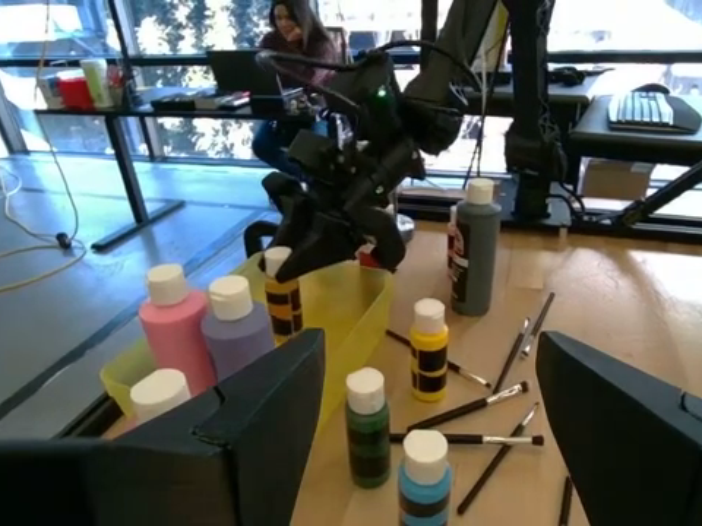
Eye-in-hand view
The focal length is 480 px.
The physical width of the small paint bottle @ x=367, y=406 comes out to 30 millimetres.
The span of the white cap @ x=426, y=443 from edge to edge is 24 millimetres.
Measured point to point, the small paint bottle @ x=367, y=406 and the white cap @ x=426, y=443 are 61 millimetres apart.
